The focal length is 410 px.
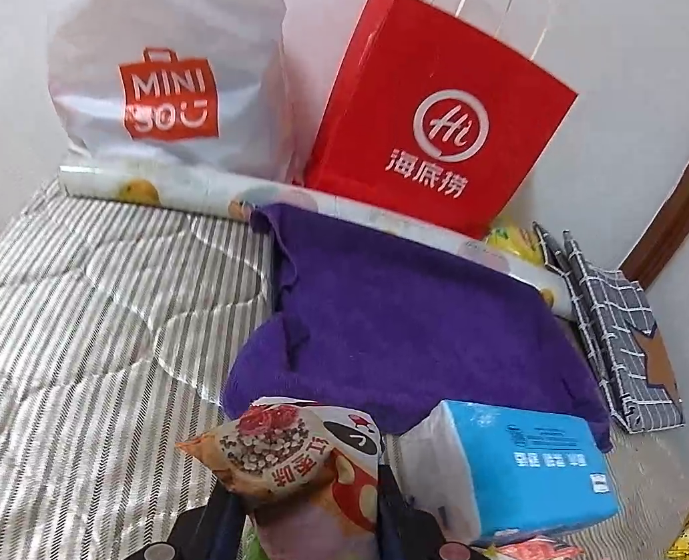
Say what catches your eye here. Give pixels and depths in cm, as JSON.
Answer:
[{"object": "striped bed", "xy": [46, 389], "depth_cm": 19.1}, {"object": "pink snack bag", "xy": [320, 509], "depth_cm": 8.6}, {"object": "white Miniso bag", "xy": [166, 62], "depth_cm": 30.0}, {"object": "purple towel", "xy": [413, 329], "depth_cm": 36.0}, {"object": "fruit-print roll", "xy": [179, 192], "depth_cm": 35.5}, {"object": "red paper bag", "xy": [440, 129], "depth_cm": 41.8}]

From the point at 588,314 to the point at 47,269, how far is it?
60.7 cm

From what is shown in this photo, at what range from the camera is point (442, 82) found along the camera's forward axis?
38.4 centimetres

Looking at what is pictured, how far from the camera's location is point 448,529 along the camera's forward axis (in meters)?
0.19

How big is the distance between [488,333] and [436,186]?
0.573 ft

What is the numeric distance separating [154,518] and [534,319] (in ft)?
1.43

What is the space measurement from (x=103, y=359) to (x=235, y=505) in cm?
18.7

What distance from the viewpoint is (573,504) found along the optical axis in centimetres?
20.2

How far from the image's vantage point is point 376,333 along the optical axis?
33.4 centimetres

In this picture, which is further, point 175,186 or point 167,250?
point 175,186

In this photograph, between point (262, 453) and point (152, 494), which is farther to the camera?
point (152, 494)

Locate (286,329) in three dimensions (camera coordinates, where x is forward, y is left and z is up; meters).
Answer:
(0.256, 0.037, -0.031)

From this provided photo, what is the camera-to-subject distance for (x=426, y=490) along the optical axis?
218mm

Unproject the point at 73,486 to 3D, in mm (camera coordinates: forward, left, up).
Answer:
(157, 139, -100)

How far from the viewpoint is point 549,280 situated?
1.684ft

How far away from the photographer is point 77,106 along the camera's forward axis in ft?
1.02

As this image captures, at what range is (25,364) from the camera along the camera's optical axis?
0.20 meters
